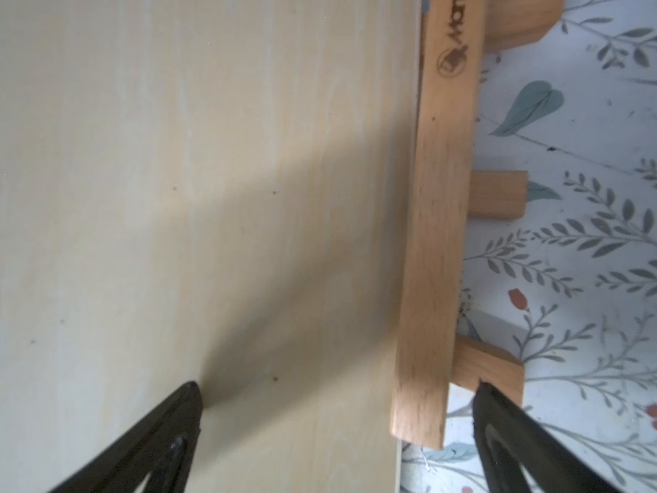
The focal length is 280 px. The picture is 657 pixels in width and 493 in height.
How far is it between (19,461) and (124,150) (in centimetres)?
11.0

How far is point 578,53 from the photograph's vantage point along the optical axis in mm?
118

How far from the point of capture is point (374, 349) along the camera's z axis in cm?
11.5

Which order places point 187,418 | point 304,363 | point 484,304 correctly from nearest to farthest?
point 187,418
point 304,363
point 484,304

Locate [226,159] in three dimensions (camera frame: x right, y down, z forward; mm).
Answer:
(-35, -28, 96)

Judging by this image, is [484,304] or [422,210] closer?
[422,210]

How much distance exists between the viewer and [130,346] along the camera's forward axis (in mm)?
96

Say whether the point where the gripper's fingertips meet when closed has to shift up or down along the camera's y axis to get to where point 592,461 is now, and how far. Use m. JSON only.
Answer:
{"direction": "down", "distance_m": 0.036}

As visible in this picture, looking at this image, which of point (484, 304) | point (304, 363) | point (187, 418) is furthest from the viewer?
point (484, 304)

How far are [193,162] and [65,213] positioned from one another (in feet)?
0.145

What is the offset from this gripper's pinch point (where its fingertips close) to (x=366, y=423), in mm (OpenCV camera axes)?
(11, 19, 20)

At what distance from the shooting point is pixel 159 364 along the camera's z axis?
98mm

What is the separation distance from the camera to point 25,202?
0.095 m

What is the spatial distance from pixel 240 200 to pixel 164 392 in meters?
0.067

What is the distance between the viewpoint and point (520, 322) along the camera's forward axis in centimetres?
12.6

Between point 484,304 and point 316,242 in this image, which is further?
point 484,304

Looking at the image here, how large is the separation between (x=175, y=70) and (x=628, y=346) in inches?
7.77

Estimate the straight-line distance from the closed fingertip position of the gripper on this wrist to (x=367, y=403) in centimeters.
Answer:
2.6

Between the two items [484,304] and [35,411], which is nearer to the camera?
[35,411]

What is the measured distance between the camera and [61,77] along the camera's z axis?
9.1 centimetres

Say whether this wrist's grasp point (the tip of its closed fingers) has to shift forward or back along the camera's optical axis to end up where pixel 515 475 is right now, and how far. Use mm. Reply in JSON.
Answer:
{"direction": "back", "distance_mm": 18}

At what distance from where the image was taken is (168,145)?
0.306ft

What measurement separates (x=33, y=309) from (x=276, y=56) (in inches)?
4.55

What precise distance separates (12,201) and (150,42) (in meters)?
0.066

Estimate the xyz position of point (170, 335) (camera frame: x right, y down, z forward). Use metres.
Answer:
(-0.054, 0.028, 0.098)

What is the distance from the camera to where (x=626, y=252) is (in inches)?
4.32

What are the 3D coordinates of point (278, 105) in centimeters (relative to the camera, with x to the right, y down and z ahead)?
(-1.7, -4.6, 9.7)
